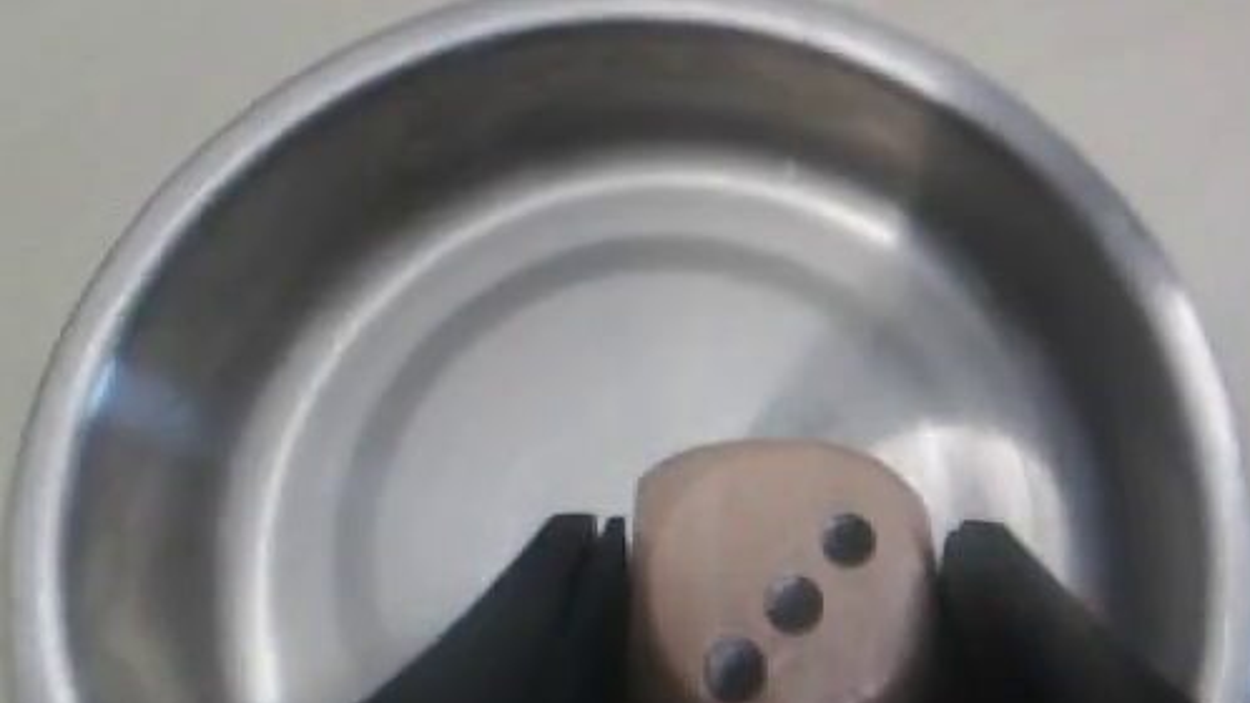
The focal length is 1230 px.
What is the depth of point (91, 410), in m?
0.186
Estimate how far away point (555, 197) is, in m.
0.235
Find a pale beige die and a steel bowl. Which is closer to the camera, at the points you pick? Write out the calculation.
Pale beige die: at (734, 515), depth ≈ 11.0 cm
Steel bowl: at (548, 239), depth ≈ 23.6 cm
Depths: 11.0 < 23.6
Closer: pale beige die
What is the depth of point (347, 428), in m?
0.224
